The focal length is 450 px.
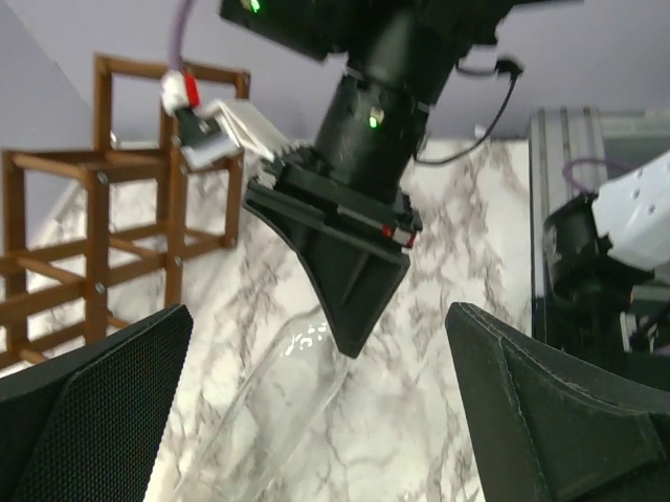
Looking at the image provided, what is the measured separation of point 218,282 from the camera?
59.6cm

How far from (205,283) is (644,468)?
58.3cm

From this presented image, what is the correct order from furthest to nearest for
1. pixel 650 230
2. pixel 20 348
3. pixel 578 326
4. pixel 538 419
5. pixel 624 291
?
pixel 20 348
pixel 578 326
pixel 624 291
pixel 650 230
pixel 538 419

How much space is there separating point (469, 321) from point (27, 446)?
0.346ft

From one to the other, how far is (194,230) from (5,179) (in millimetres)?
237

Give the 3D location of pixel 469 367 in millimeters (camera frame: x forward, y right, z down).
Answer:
(129, 39, 34)

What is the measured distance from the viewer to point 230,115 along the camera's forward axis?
10.39 inches

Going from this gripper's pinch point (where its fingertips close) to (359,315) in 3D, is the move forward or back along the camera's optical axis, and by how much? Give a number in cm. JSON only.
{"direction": "forward", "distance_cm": 12.8}

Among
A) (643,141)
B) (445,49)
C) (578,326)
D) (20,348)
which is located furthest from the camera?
(643,141)

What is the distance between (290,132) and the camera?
76.5cm

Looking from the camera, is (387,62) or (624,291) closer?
(387,62)

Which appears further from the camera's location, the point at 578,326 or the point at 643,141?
the point at 643,141

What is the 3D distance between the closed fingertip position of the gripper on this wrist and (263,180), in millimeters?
116

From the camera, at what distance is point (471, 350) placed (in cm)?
12.6

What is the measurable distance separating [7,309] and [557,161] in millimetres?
623

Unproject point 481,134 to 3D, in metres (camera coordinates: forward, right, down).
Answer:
(0.677, 0.219, -0.175)

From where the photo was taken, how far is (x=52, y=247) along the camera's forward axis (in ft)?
1.621

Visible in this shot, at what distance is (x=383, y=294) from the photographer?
0.269 m

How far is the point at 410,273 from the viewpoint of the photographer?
1.790ft

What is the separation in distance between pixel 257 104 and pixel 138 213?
254 millimetres

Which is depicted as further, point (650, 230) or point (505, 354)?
point (650, 230)

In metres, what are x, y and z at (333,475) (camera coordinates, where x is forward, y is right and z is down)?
(0.439, -0.001, 0.220)

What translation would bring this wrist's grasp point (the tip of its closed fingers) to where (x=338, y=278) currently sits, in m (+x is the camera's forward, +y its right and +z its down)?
(0.123, 0.008, -0.004)

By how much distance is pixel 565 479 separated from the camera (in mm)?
75

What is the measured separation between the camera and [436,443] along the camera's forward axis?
0.435m

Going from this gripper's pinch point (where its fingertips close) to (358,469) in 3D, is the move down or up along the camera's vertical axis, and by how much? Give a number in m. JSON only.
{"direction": "down", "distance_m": 0.192}

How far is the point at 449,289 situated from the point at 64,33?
2.259ft
